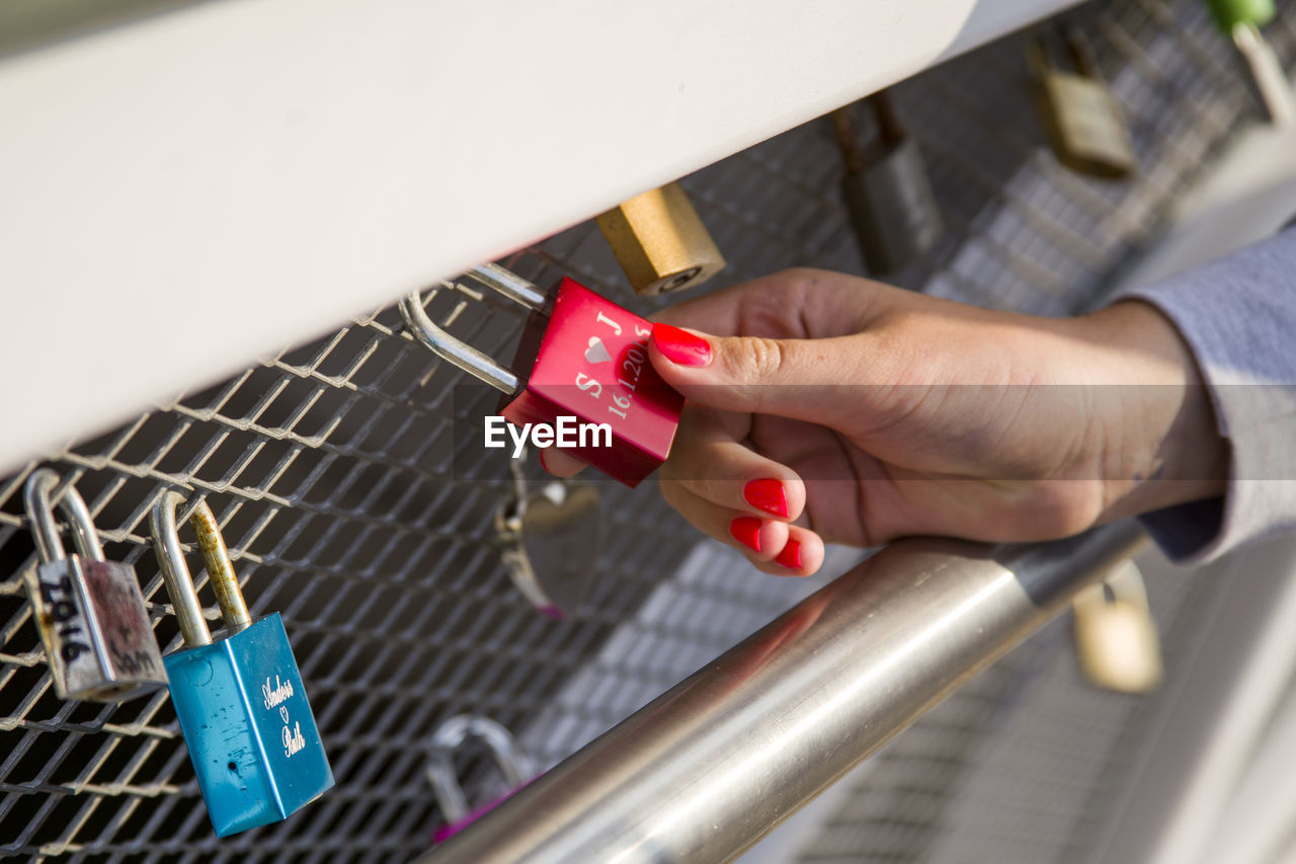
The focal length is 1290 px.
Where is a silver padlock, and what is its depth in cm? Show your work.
Position in the image: (86, 606)
Edge pixels: (36, 471), (125, 699)
Span in pixels = √((125 - 36)² + (699 - 471)²) = 245 px
Real span ≈ 4.5 cm
Depth = focal length · real span / span in pixels = 1290 · 4.5 / 245 = 23.7 cm
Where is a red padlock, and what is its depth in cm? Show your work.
Position in the image: (572, 374)
Edge pixels: (416, 294), (672, 439)
Span in pixels = √((672 - 416)² + (439 - 294)²) = 294 px
Real span ≈ 6.9 cm
Depth = focal length · real span / span in pixels = 1290 · 6.9 / 294 = 30.3 cm
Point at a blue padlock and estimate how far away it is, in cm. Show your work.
Position in the image: (237, 689)
Edge pixels: (172, 492), (276, 818)
Span in pixels = √((276 - 172)² + (818 - 492)²) = 342 px
Real span ≈ 7.0 cm
Depth = focal length · real span / span in pixels = 1290 · 7.0 / 342 = 26.4 cm
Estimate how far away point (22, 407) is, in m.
0.185
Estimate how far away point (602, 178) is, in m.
0.231
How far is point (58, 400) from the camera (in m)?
0.187
